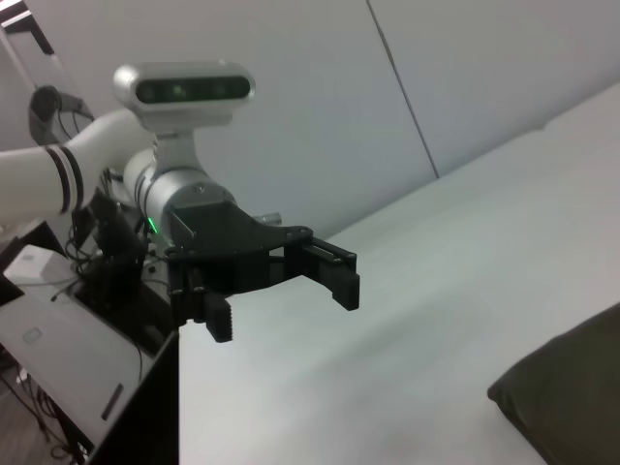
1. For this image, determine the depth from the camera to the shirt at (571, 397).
15.2 in.
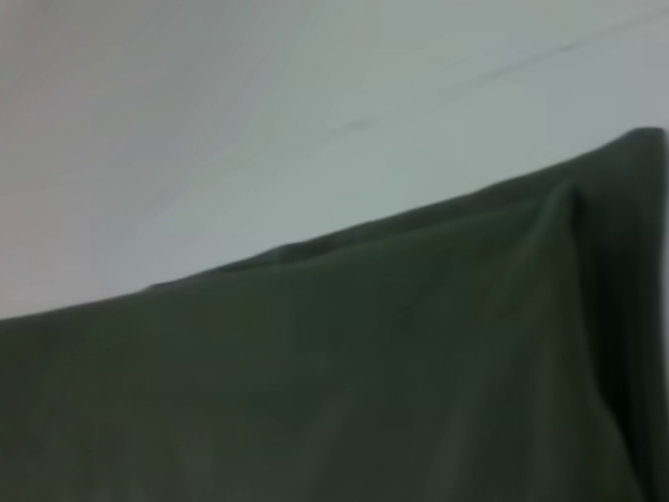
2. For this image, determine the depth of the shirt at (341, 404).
13.2 in.
